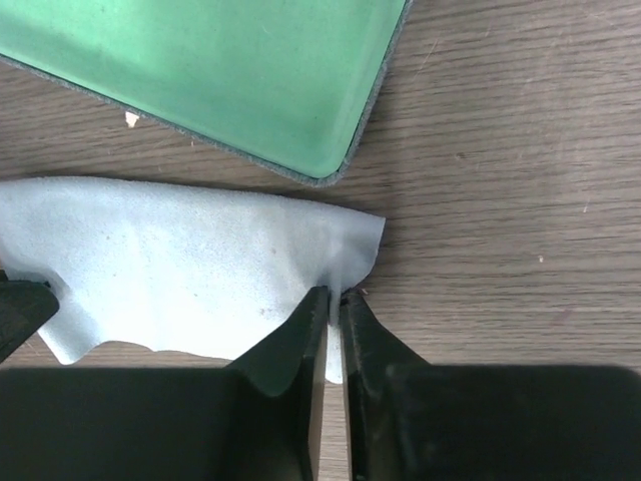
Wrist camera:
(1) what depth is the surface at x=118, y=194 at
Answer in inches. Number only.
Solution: 5.7
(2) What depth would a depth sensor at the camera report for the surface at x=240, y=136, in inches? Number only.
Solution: 4.8
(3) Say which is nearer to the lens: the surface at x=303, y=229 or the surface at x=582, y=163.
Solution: surface at x=582, y=163
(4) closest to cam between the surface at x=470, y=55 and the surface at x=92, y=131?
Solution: surface at x=470, y=55
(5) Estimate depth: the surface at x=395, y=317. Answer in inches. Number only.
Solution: 5.9
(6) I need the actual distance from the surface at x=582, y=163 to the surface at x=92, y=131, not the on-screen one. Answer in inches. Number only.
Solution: 5.8
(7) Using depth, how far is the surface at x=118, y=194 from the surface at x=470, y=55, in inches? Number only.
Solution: 4.5
